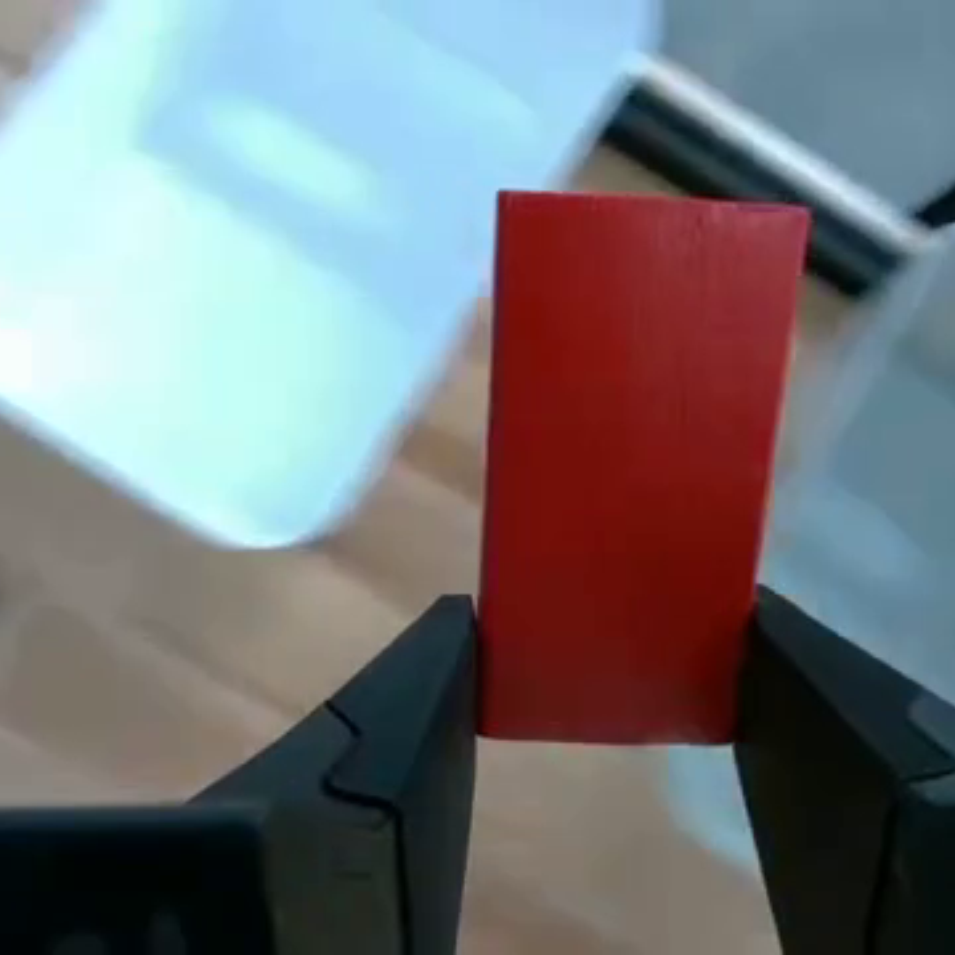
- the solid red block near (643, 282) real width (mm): 29
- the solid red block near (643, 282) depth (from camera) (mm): 85
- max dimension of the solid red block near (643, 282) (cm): 5.7
